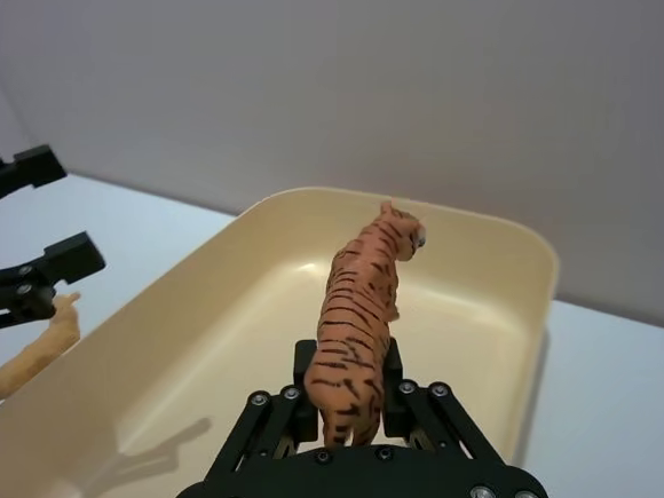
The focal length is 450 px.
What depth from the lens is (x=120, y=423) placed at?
301mm

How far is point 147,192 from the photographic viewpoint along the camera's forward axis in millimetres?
595

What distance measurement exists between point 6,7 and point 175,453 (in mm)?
541

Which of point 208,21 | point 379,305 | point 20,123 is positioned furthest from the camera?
point 20,123

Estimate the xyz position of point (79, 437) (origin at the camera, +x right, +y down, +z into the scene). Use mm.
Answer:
(-158, 118, 278)

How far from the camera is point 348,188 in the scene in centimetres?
41.9

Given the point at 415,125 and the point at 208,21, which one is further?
the point at 208,21

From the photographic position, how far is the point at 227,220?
1.701 feet

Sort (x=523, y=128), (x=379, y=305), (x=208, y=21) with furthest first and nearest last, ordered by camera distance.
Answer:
(x=208, y=21)
(x=523, y=128)
(x=379, y=305)

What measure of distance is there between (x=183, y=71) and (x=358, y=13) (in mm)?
201

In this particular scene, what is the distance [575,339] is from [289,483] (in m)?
0.299

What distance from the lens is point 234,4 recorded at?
363 millimetres

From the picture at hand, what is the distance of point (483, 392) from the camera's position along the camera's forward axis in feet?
0.975

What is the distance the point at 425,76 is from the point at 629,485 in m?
0.285

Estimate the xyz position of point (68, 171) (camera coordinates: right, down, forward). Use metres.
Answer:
(-0.392, -0.116, 0.671)

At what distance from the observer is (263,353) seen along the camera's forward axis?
13.87 inches

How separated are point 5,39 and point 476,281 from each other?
62.2 centimetres

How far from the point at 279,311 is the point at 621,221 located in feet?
0.878

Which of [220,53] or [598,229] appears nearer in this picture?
[598,229]

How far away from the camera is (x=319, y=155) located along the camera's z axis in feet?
1.355

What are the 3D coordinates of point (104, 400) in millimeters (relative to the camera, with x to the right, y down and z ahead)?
(-148, 99, 291)

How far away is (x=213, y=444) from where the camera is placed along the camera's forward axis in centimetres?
29.5

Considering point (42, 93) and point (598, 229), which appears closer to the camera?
point (598, 229)
